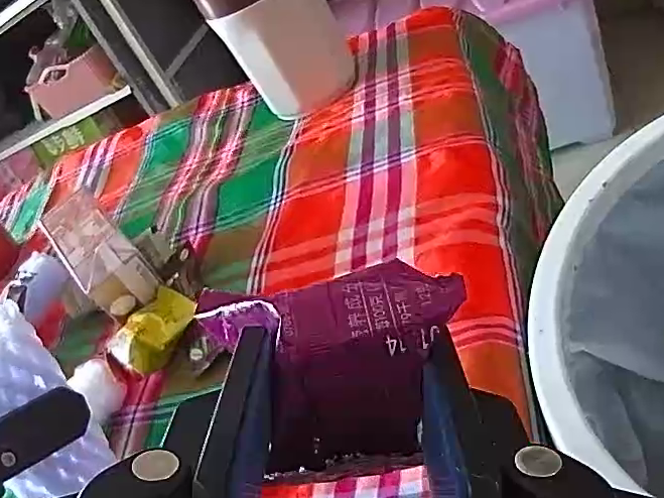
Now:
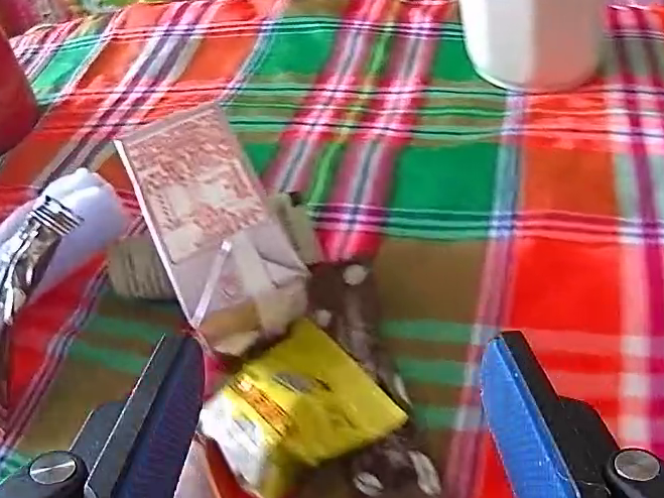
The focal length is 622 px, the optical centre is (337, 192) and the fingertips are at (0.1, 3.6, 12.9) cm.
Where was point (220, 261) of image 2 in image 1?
[94, 260]
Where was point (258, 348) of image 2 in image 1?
[137, 307]
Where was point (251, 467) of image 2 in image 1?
[126, 354]
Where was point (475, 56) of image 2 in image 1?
[270, 107]
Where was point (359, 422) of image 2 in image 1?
[178, 320]
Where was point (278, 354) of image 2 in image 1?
[149, 307]
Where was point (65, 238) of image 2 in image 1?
[28, 289]
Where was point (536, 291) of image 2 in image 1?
[291, 229]
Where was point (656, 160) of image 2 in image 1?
[379, 123]
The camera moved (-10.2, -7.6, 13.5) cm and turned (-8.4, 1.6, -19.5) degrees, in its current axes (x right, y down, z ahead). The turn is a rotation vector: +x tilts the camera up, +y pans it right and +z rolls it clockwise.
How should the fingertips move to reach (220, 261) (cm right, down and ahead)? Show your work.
Match in image 1: (94, 260)
Lens distortion: large, but it mostly cancels out here
Without the rotation = (94, 260) rotated by (8.4, -1.6, 19.5) degrees = (79, 81)
Disparity in y = 81 − 261 = -180 px
Pixels from centre = 81 − 192 = -111 px
Depth = (focal length × move down − pixels from centre × move ahead) ÷ disparity = (622 × (-7.6) − (-111) × 13.5) ÷ (-180) = (-4727.2 − (-1498.5)) ÷ (-180) = -3228.7 ÷ (-180) = 17.9 cm
Right of the camera = (x − centre x) × depth ÷ focal length = (220 − 337) × 17.9 ÷ 622 = -3.4 cm
Down from the camera = (y − centre y) × depth ÷ focal length = (261 − 192) × 17.9 ÷ 622 = 2.0 cm
Offset = (right, down, depth) − fingertips = (-3.4, 2.0, 17.9) − (0.1, 3.6, 12.9) = (-3.5, -1.6, 5.0) cm
Between the fingers? no
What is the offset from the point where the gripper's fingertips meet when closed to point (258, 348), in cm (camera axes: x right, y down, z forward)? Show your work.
Match in image 1: (137, 307)
Lens distortion: small
Without the rotation = (137, 307) rotated by (8.4, -1.6, 19.5) degrees = (108, 141)
Disparity in y = 141 − 348 = -207 px
Pixels from centre = 141 − 192 = -51 px
Depth = (focal length × move down − pixels from centre × move ahead) ÷ disparity = (622 × (-7.6) − (-51) × 13.5) ÷ (-207) = (-4727.2 − (-688.5)) ÷ (-207) = -4038.7 ÷ (-207) = 19.5 cm
Right of the camera ≈ -2.6 cm
Down from the camera ≈ 5.0 cm
Offset = (right, down, depth) − fingertips = (-2.6, 5.0, 19.5) − (0.1, 3.6, 12.9) = (-2.7, 1.4, 6.6) cm
Between the fingers? no
